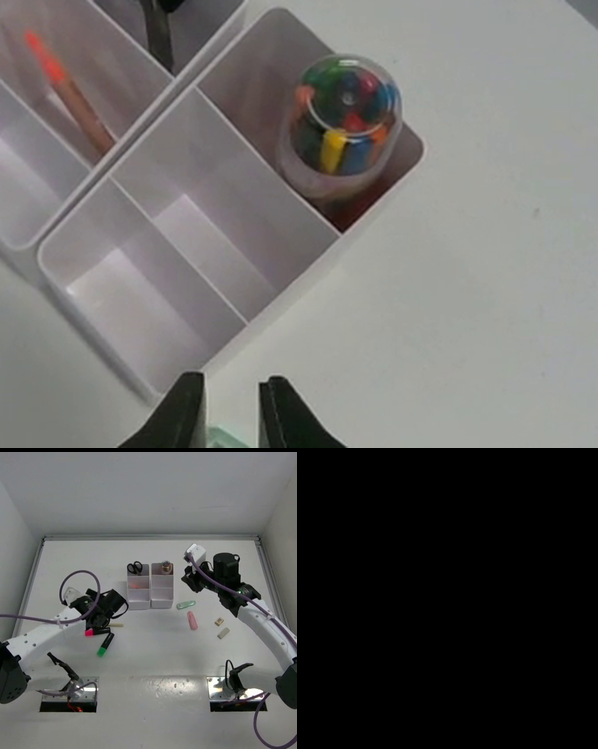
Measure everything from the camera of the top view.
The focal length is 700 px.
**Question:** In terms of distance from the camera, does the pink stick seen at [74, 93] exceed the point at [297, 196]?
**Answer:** Yes

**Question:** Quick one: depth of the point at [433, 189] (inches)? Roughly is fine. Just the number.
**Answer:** 18

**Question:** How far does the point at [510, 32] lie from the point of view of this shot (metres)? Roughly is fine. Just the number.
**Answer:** 0.50

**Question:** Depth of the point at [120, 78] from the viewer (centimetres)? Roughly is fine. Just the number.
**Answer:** 35

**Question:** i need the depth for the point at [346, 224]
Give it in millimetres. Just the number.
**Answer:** 305

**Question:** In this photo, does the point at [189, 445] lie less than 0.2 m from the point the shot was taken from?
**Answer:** Yes

